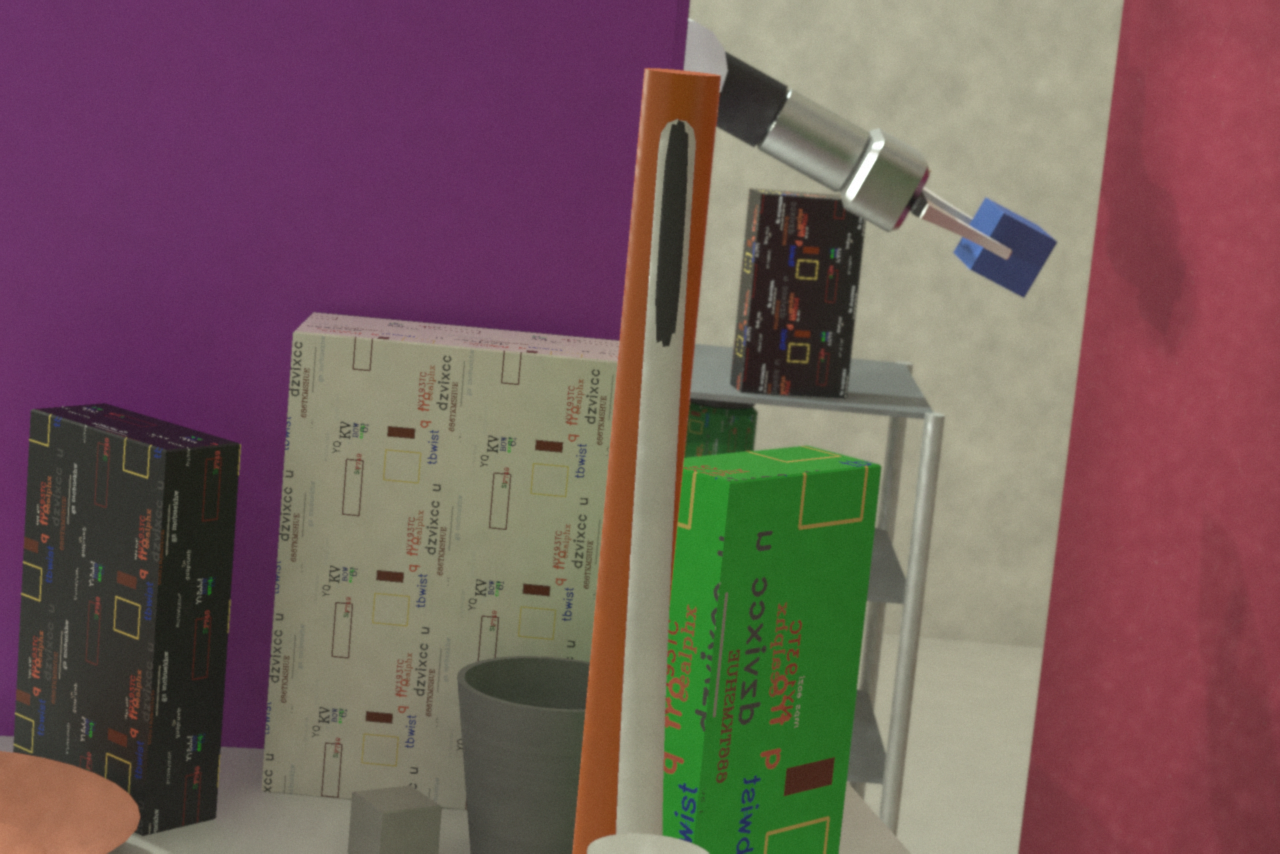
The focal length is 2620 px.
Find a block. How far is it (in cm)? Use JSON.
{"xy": [394, 822], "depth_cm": 104.4}
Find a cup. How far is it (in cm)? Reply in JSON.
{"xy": [522, 752], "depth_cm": 103.5}
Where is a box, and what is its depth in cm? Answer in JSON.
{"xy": [426, 538], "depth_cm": 111.2}
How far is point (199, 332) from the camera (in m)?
1.152
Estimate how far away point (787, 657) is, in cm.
100.8
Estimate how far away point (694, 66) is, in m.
1.667
